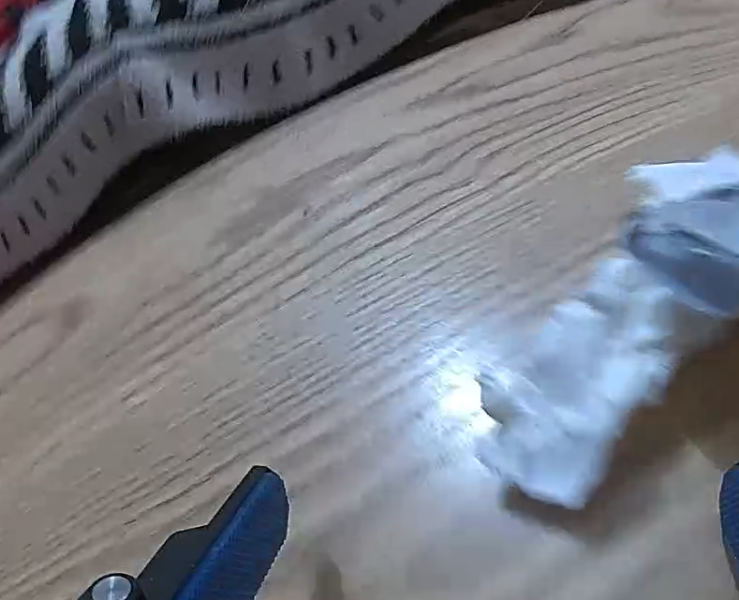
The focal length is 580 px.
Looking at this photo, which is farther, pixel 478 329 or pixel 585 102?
pixel 585 102

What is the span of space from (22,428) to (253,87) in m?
0.47

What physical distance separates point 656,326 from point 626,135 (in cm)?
11.2

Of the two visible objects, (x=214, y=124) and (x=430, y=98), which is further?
(x=214, y=124)

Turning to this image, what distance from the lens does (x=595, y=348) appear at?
0.369 feet

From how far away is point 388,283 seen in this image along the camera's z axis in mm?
178

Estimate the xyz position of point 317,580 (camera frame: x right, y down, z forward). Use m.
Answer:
(-0.015, 0.066, 0.127)

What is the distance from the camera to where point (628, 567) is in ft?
0.34

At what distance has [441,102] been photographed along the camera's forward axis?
23.4 cm

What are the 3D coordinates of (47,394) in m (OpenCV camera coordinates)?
(-0.131, 0.035, 0.202)

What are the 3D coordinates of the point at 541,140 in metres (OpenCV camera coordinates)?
(0.061, -0.059, 0.199)

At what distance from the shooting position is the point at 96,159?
22.31 inches

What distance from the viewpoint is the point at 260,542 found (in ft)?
0.34

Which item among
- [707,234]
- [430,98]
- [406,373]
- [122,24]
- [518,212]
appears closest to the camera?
[707,234]

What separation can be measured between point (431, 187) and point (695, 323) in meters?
0.12

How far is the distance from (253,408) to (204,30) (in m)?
0.50

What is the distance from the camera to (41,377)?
210 millimetres

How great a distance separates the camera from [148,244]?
23.7 centimetres

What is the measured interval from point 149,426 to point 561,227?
0.14 meters

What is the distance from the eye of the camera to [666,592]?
98 millimetres

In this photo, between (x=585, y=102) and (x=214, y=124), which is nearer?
(x=585, y=102)

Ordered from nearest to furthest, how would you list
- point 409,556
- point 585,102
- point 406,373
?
point 409,556 → point 406,373 → point 585,102

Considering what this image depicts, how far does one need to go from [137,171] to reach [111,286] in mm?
413
